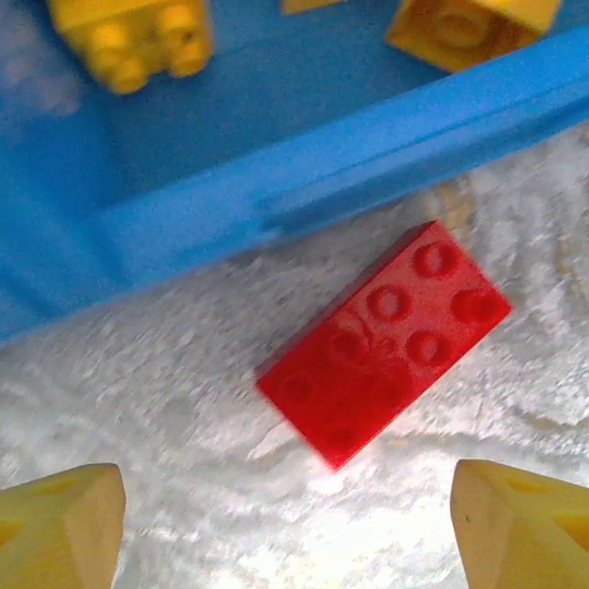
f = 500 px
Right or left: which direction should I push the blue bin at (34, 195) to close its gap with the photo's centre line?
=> Right
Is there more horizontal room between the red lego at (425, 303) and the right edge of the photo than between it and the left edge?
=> No
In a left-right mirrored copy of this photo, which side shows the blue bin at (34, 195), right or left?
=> Right
